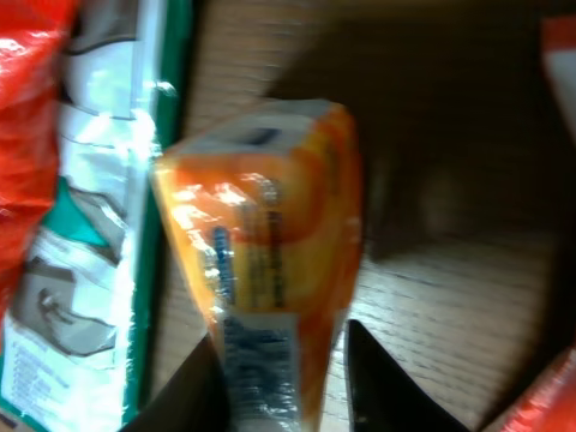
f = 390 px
**Question:** Is point (71, 399) nearer to the camera than point (519, 55), or the other way round?
1) point (71, 399)
2) point (519, 55)
**Answer:** 2

**Question:** Is point (255, 84) nearer to the camera than point (379, 352), or the other way round?
1) point (255, 84)
2) point (379, 352)
**Answer:** 2

**Question:** Is point (17, 93) nearer to the camera than point (11, 271), or the other way round?
1) point (17, 93)
2) point (11, 271)
**Answer:** 1

**Question:** Camera-to-point (385, 53) range?
1) 177 mm
2) 349 mm
3) 90 mm
**Answer:** 3

